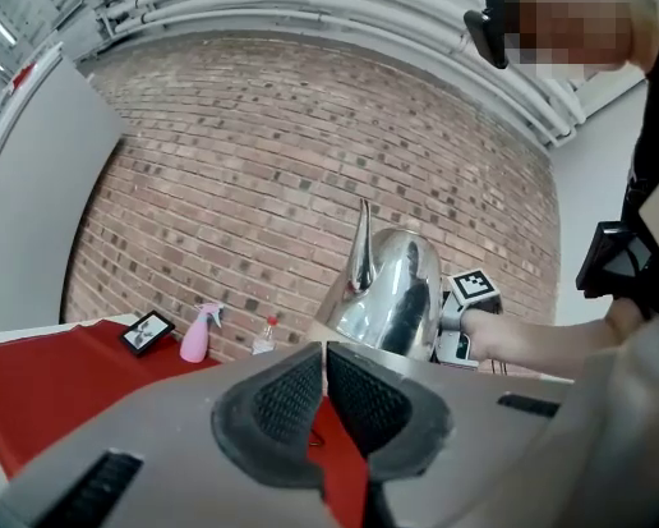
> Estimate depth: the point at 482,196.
about 76.5 cm
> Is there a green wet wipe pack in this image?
no
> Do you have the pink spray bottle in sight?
yes
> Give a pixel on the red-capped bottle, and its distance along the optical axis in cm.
266,343, 55.5 cm
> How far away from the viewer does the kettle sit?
about 20.4 cm
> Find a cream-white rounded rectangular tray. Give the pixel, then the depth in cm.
not in view
